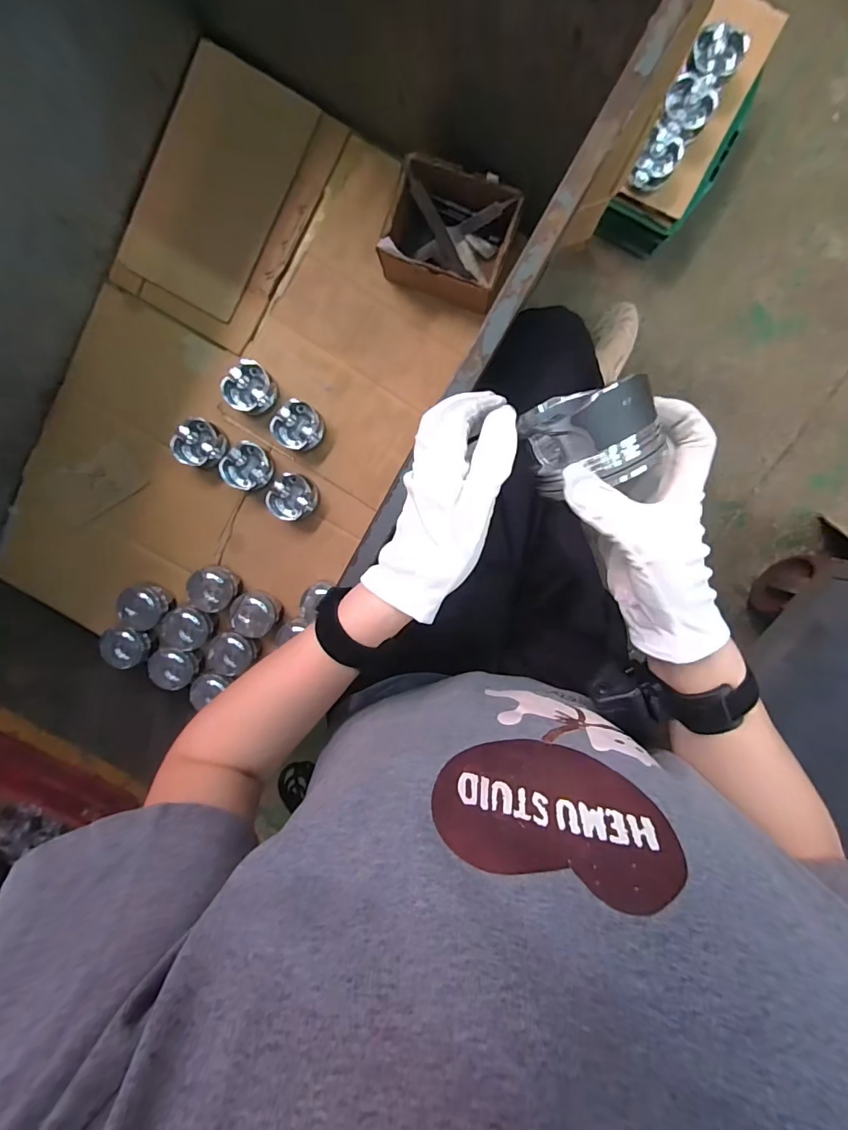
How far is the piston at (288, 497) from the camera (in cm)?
83.4
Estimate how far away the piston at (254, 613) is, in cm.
87.0
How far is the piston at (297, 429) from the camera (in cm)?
82.0
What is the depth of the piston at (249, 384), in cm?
81.5
